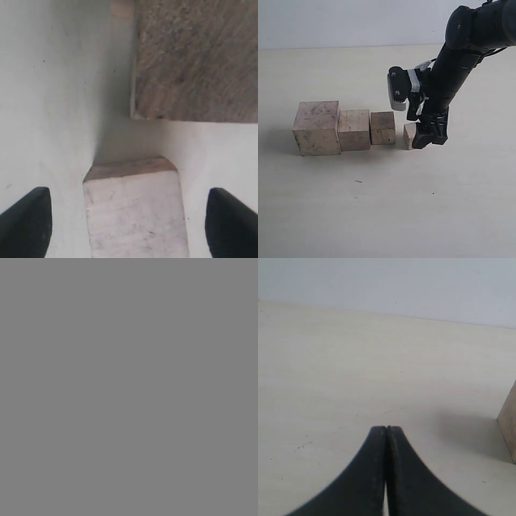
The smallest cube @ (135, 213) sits fifteen millimetres from the gripper's fingertips.
